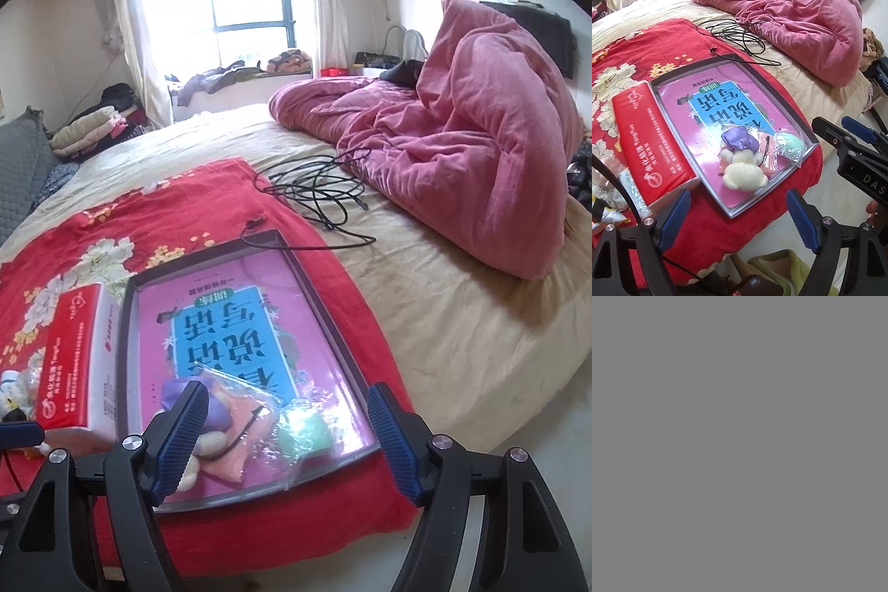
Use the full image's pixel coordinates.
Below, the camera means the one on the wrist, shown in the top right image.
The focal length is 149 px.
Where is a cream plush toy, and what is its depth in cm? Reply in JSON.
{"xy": [744, 173], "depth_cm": 19.6}
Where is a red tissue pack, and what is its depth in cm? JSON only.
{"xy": [654, 146], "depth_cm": 15.5}
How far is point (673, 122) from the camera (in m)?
0.256
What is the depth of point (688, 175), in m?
0.158
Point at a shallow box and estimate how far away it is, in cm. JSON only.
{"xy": [794, 118], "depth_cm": 29.9}
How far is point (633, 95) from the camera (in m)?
0.168
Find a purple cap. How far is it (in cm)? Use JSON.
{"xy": [740, 140], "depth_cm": 21.8}
